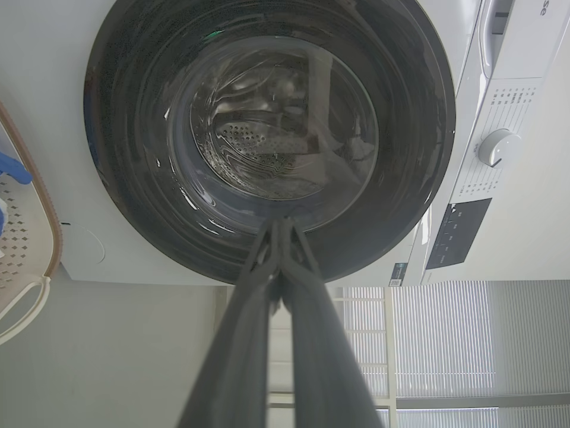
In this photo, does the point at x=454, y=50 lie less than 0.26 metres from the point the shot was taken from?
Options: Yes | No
No
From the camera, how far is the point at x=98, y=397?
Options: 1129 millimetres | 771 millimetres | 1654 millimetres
771 millimetres
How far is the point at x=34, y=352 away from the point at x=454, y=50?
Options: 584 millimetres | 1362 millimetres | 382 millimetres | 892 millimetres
892 millimetres
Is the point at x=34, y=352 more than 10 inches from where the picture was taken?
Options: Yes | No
Yes
